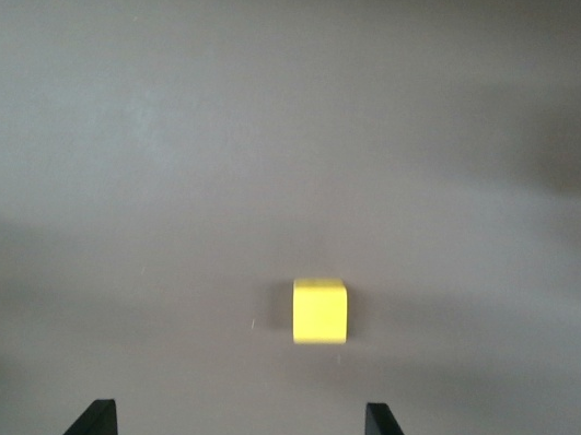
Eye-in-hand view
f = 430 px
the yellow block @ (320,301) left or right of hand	right
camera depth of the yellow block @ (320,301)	39.1 cm
